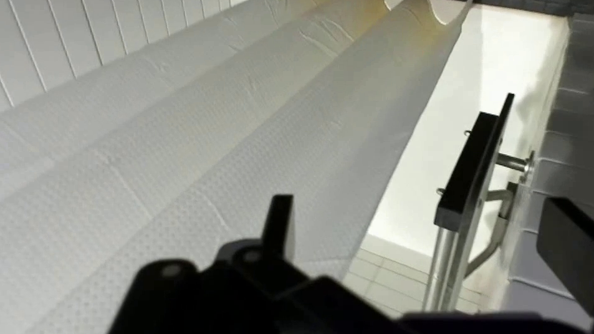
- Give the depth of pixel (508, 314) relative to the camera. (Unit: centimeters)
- 9.7 centimeters
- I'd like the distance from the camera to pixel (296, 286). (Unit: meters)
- 0.098 meters
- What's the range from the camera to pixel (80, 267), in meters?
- 0.470 meters
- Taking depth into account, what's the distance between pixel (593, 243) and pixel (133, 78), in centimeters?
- 77.5 centimeters
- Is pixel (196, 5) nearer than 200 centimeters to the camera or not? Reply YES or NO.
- YES
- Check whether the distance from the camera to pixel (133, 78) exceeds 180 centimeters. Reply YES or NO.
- NO
